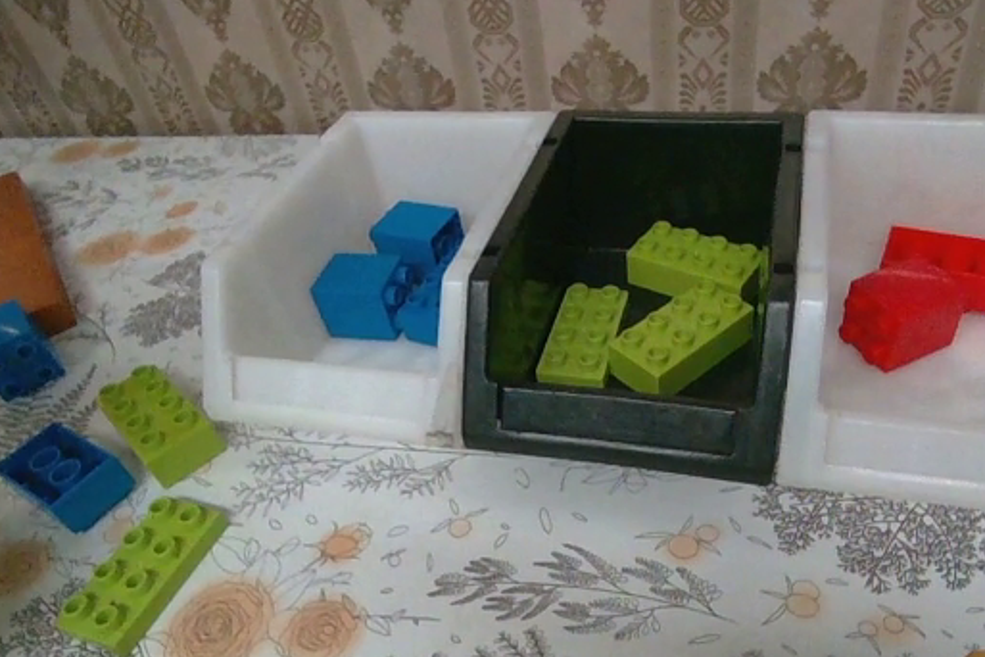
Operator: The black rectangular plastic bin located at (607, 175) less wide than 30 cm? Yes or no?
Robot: Yes.
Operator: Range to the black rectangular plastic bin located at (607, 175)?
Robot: Roughly 38.6 cm.
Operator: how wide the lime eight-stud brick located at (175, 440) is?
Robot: Roughly 3.1 cm.
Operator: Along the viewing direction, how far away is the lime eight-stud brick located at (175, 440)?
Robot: Roughly 33.0 cm.
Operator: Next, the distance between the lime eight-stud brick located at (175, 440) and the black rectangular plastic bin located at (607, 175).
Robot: Roughly 24.2 cm.
